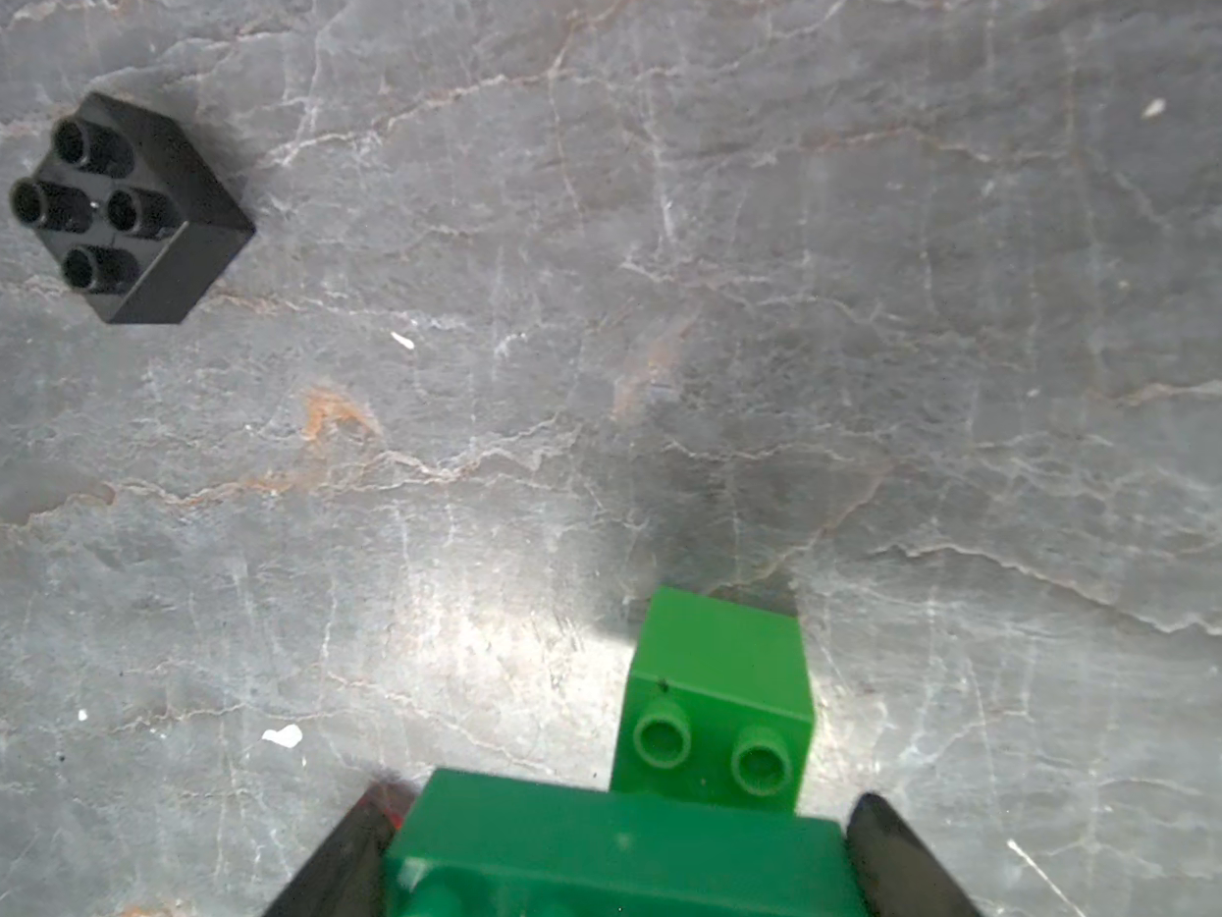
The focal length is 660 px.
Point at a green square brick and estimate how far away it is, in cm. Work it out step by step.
Position in the image: (718, 699)
Opposite edges: (626, 687), (813, 718)
Apparent size = sqrt((813 - 626)**2 + (718 - 687)**2) = 190 px
True size ~ 3.1 cm
Depth = focal length * true size / apparent size = 660 * 3.1 / 190 = 10.8 cm
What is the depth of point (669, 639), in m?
0.125
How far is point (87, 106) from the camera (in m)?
0.134
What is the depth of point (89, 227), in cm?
14.2
